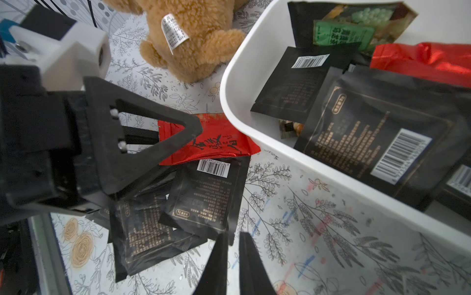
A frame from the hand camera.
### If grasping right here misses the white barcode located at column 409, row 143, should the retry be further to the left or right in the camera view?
right

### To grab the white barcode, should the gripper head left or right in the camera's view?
right

